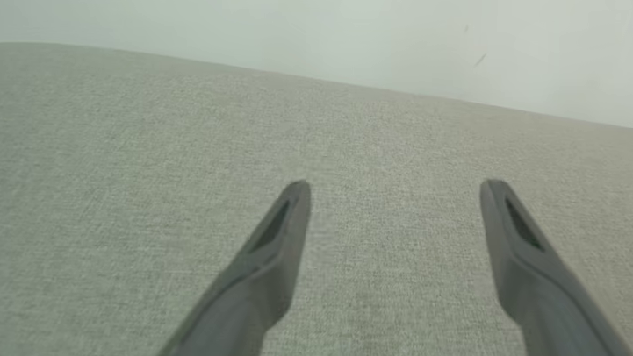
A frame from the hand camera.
In camera coordinates, the spot at (121, 73) has a depth of fifteen inches.
Of the pair the spot at (283, 342) and the spot at (103, 21), the one farther out is the spot at (103, 21).
Along the camera's viewing axis, the spot at (81, 1) is twenty-two inches out.
